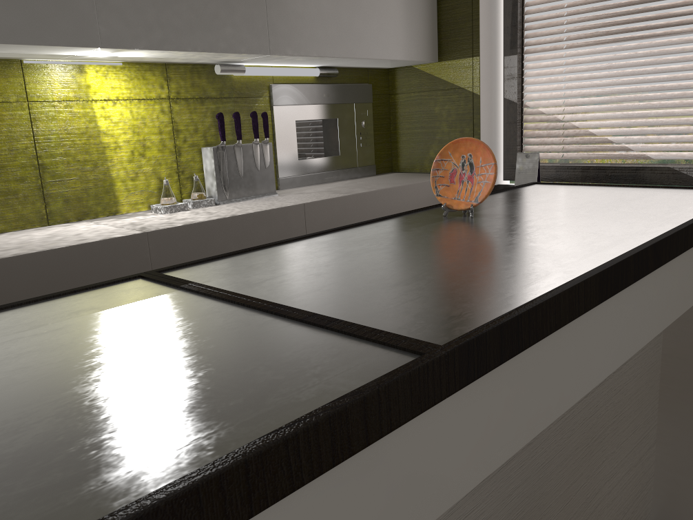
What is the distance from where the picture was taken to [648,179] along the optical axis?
8.52ft

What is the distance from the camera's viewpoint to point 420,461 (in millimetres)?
651

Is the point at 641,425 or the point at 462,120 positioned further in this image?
the point at 462,120

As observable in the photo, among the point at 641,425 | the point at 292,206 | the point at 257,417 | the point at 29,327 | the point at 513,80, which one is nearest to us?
the point at 257,417

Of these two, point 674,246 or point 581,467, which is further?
point 581,467

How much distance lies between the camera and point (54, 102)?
2058 mm

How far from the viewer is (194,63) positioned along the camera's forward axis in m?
2.39

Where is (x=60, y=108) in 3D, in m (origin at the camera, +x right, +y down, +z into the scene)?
(-0.97, -0.52, 2.08)

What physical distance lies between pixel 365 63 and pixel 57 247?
169cm

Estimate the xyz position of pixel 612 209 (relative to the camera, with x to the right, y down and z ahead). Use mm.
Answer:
(657, -126, 1509)

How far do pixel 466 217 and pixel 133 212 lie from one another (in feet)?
4.48

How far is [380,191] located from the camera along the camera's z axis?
2.61 meters

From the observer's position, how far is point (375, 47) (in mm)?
2669

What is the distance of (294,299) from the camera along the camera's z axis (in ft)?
2.95

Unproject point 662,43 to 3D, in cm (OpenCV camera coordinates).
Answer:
(129, -88, 249)

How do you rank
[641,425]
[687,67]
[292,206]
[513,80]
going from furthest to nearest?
[513,80]
[687,67]
[292,206]
[641,425]

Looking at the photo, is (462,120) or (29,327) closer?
(29,327)

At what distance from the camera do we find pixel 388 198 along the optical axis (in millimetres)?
2652

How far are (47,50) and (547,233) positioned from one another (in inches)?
59.8

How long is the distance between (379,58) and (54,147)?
4.56 feet

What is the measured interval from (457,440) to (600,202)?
1137 mm

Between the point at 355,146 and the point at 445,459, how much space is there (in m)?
2.56

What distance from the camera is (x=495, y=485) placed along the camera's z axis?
48.0 inches
